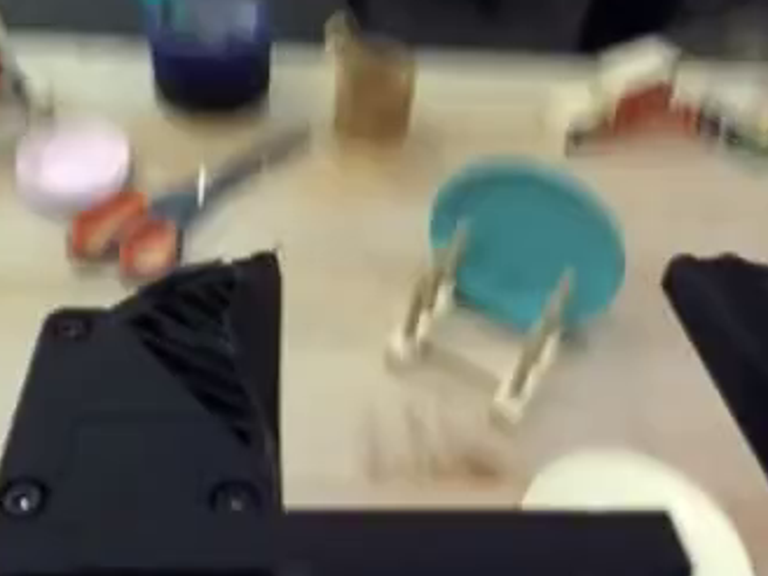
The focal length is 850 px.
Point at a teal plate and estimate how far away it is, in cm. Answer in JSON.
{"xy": [539, 225], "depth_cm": 48.5}
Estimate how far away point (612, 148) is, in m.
0.66
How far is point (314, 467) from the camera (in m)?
0.46
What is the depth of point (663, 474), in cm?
46.3
